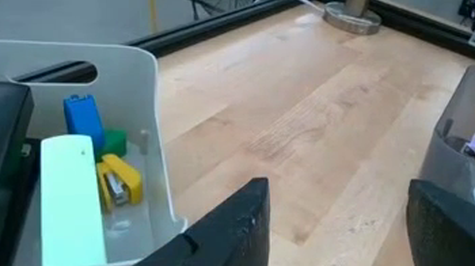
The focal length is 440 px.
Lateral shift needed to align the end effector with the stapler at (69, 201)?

left: 12.7 cm

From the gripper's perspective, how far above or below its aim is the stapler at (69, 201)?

down: 6.3 cm

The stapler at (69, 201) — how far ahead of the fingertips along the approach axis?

10.0 cm

